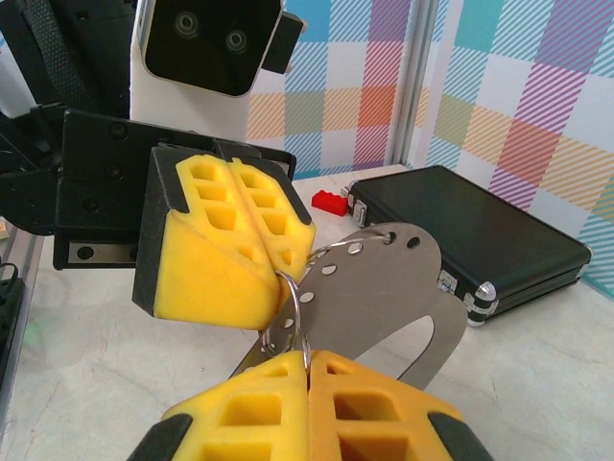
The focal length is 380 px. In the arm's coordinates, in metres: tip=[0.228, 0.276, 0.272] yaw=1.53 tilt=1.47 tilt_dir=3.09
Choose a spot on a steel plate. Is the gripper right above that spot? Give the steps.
Steel plate: at (384, 288)
Going straight down, the gripper lands: below the image
Error right in the image ≈ 0.023 m
Error up in the image ≈ 0.028 m
Image right, in the arm's axes = (cos(yaw), sin(yaw)) = (cos(1.53), sin(1.53)) = (0.041, 0.999)
Image up, in the arm's axes = (-sin(yaw), cos(yaw)) = (-0.999, 0.041)
Move = error right × image right + error up × image up = 0.023 × (0.041, 0.999) + 0.028 × (-0.999, 0.041) = (-0.027, 0.024) m
New position = tip + move = (0.228, 0.276) + (-0.027, 0.024) = (0.201, 0.300) m
Distance to move = √((-0.027)² + 0.024²) = 0.036 m
Lined up (within 0.02 m)? 0.036 ≥ 0.02, so no
